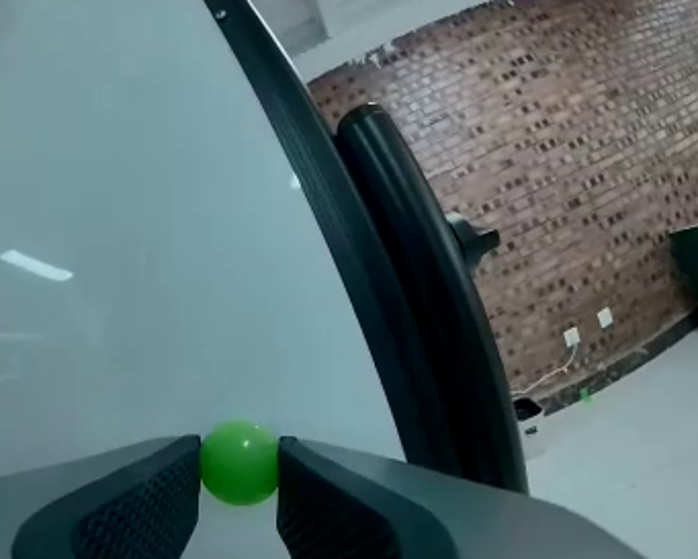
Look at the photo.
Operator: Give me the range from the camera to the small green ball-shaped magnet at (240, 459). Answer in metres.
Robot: about 0.093 metres
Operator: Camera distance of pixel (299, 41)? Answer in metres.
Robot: about 2.007 metres
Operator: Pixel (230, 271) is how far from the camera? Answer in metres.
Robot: about 0.106 metres
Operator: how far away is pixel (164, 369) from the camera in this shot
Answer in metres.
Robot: about 0.101 metres
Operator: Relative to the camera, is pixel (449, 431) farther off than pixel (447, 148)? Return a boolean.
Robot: false
